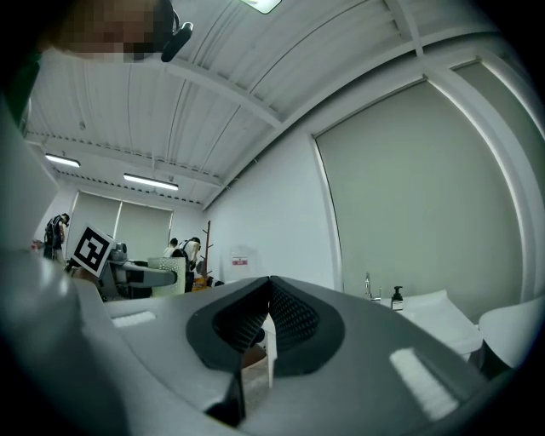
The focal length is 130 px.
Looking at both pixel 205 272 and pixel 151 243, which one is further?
pixel 151 243

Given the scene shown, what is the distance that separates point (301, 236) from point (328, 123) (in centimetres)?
129.8

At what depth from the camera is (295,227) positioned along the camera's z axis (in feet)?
4.040

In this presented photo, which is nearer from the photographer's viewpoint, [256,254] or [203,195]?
[256,254]

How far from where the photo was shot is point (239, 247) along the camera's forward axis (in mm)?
1628

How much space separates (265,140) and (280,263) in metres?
1.575

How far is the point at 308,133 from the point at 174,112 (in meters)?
1.740

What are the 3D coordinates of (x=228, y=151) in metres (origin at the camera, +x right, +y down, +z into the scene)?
(-0.687, -1.063, 2.001)

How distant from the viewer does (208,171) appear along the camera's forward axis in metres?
2.486

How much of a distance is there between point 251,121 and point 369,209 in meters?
1.707

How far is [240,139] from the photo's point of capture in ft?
5.842

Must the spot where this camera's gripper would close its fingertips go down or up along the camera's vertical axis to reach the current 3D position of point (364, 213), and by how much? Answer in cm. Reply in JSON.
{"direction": "up", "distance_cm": 5.7}

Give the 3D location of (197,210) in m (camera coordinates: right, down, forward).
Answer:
(-2.523, -0.105, 4.157)

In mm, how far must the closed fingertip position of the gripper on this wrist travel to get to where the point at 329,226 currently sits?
1017

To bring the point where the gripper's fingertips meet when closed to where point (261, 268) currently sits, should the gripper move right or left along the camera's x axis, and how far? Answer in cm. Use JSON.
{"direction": "left", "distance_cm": 9.4}

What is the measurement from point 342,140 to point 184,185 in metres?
3.445

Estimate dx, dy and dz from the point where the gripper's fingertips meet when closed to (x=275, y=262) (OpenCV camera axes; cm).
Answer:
(7.5, 48.1, 124.0)

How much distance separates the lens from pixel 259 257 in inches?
61.81

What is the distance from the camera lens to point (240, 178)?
242.2cm

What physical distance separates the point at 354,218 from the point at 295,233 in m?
0.547

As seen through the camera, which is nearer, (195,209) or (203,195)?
(203,195)

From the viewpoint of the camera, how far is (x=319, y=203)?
1079 mm

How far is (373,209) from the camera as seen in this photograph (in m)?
0.855

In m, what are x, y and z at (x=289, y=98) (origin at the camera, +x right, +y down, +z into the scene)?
(0.234, -1.361, 1.202)

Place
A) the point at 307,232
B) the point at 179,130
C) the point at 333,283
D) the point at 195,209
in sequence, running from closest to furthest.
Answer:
the point at 333,283
the point at 307,232
the point at 179,130
the point at 195,209

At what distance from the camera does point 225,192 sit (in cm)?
296.1

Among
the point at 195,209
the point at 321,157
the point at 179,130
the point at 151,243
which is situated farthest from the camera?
the point at 195,209
